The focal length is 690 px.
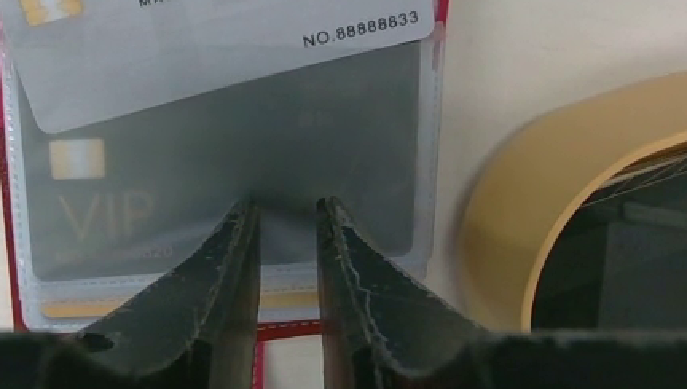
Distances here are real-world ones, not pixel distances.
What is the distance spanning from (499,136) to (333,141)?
53 millimetres

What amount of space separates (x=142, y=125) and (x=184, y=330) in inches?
2.79

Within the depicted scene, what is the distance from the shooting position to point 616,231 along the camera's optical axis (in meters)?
0.17

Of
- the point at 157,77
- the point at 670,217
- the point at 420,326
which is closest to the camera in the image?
the point at 420,326

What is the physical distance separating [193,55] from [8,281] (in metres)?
0.08

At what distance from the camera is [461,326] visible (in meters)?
0.08

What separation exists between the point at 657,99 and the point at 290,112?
8.7cm

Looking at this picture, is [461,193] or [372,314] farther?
[461,193]

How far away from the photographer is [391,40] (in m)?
0.15

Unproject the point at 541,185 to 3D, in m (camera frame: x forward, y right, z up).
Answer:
(0.155, 0.043, 0.002)

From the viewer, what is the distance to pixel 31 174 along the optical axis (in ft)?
0.45

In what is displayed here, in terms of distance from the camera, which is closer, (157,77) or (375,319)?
(375,319)

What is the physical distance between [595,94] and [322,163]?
0.266 ft

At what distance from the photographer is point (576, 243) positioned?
0.557 ft

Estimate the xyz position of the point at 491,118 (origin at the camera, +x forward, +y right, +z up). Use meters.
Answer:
(0.180, 0.038, 0.020)

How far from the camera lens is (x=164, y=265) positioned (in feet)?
0.49

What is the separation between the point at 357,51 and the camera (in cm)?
14.5

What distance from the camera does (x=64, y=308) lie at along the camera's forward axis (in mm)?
148

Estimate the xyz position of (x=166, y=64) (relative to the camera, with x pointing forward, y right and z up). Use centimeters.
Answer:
(13.6, -3.6, 2.6)

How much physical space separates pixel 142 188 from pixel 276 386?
0.08 metres

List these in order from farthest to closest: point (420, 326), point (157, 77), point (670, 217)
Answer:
point (670, 217), point (157, 77), point (420, 326)

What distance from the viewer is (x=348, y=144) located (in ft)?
0.50

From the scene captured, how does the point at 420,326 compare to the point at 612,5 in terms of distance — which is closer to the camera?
the point at 420,326
